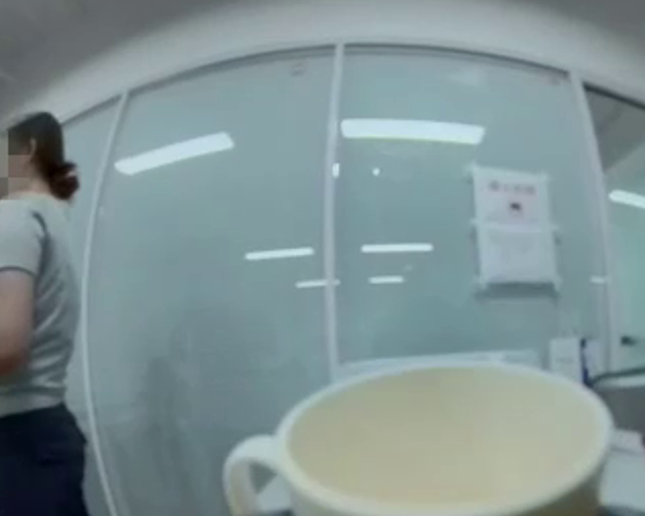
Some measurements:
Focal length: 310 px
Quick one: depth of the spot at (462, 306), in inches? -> Depth: 37.1 inches.
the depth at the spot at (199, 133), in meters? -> I'd estimate 1.346 meters.
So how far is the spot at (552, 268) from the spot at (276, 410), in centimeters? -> Somewhere around 109.6 centimeters.
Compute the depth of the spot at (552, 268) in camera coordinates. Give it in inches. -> Estimated at 36.1 inches.
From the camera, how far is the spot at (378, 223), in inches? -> Roughly 42.5 inches.
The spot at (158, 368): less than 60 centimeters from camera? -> no
